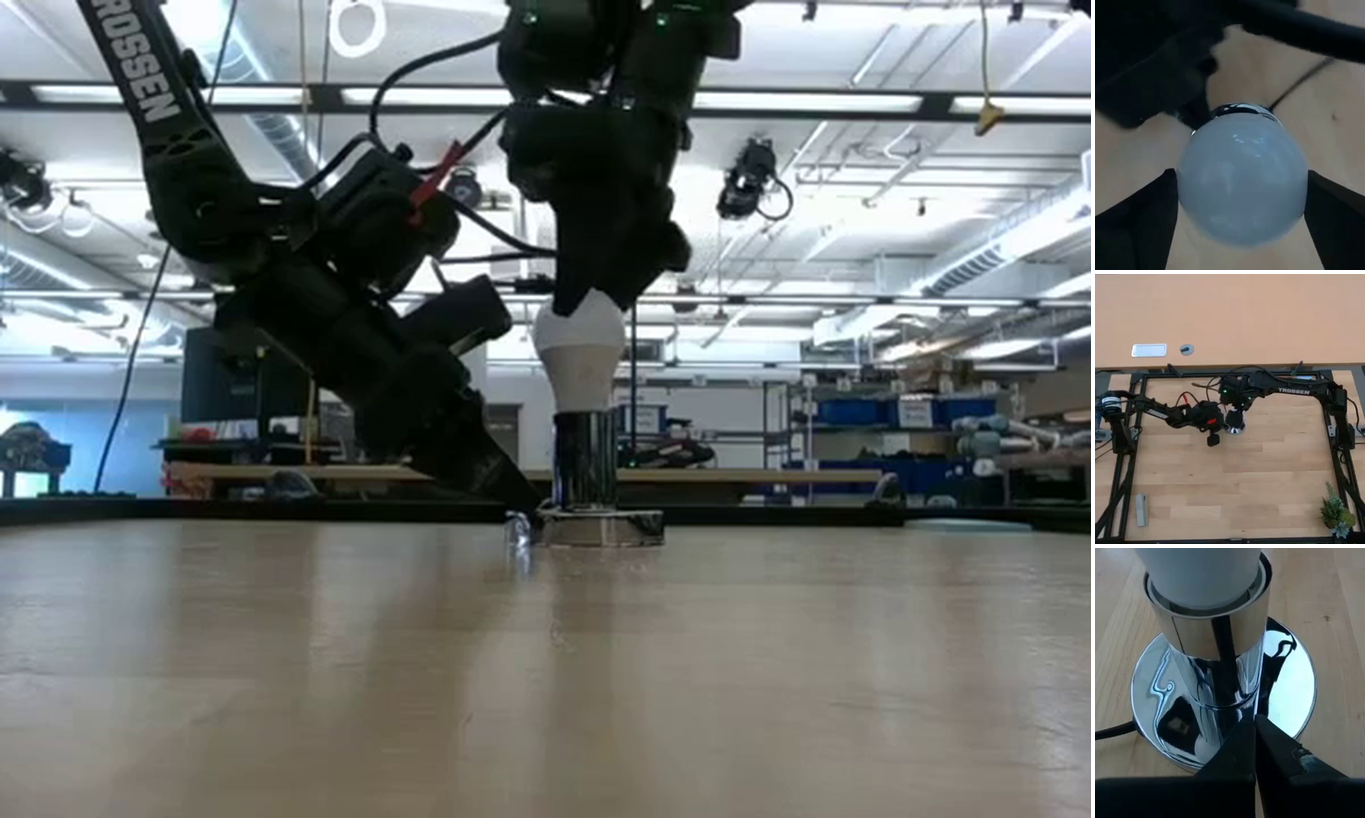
Q1. What's the fingertip-to-target distance if the target is the lightbulb seen at (1242,178)?
A1. 1.3cm

